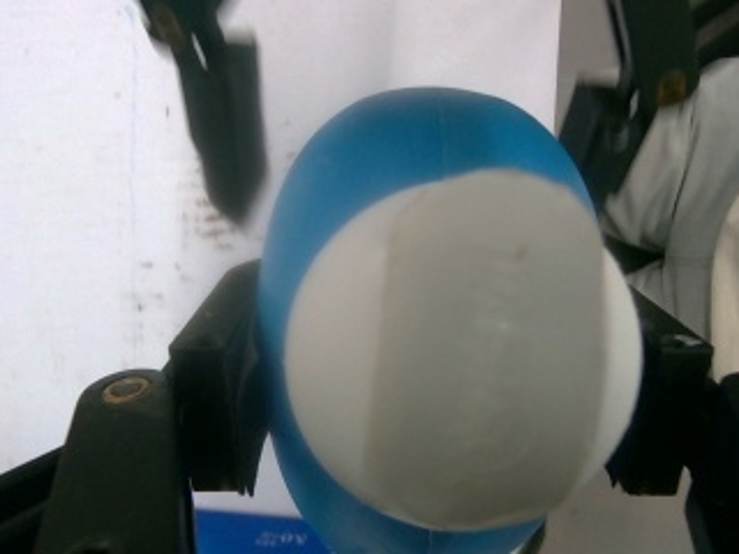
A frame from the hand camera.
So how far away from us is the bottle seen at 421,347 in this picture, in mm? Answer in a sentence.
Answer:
From the viewpoint of this photo, the bottle seen at 421,347 is 63 mm away.
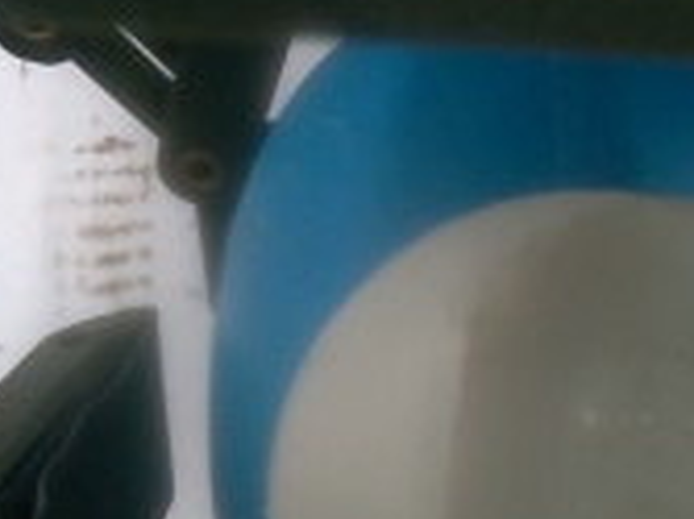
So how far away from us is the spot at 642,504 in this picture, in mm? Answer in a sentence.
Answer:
From the viewpoint of this photo, the spot at 642,504 is 63 mm away.
